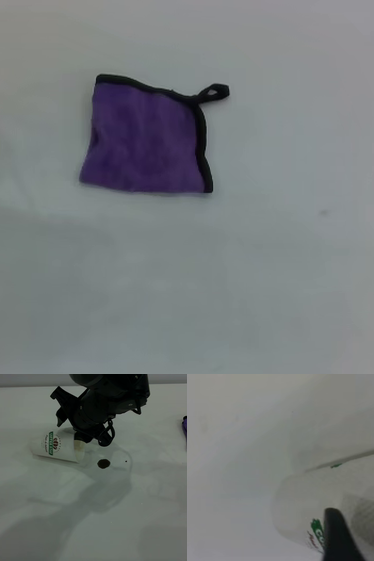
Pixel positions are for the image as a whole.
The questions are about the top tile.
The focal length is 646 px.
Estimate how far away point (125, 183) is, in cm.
56.7
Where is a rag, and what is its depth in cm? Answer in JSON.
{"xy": [145, 138], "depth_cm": 58.1}
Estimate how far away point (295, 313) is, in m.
0.517
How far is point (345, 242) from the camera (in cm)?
55.1
